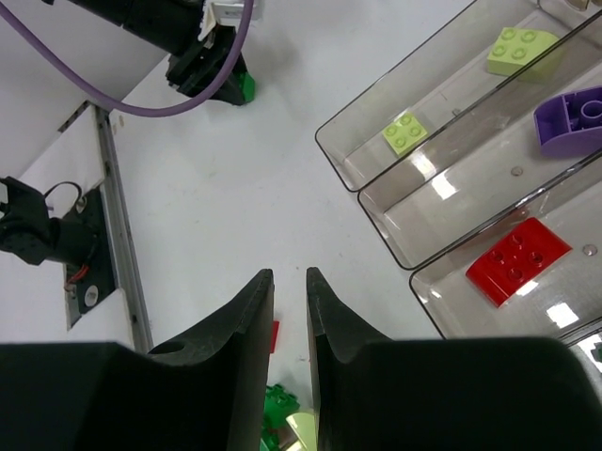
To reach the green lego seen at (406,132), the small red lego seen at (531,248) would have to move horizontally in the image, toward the left.
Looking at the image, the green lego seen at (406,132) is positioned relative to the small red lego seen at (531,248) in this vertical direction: up.
